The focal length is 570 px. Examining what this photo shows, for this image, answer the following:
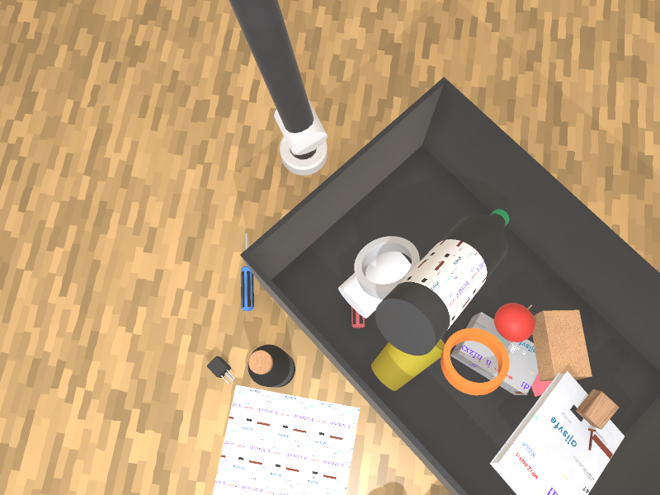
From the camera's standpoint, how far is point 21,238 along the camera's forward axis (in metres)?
1.013

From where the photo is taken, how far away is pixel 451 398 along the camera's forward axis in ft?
3.072

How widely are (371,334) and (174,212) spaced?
41.5 centimetres

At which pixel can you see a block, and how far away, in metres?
(597, 408), 0.772 metres

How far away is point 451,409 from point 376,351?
155mm

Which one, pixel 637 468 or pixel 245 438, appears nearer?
pixel 637 468

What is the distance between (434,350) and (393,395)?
137 mm

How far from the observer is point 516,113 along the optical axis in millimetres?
1067

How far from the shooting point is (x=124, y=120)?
1.069 metres

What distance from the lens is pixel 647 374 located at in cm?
94.4

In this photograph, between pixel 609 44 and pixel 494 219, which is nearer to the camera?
pixel 494 219

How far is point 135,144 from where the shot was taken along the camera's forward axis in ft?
3.465

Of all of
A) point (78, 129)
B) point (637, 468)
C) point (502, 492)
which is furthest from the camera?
point (78, 129)

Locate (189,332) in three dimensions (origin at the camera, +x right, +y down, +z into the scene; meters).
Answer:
(-0.241, 0.146, 0.969)

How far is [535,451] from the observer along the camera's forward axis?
756 mm

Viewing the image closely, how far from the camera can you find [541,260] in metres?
0.993

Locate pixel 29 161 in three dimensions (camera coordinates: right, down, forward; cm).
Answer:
(-55.8, -16.0, 104.9)

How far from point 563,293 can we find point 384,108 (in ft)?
1.524
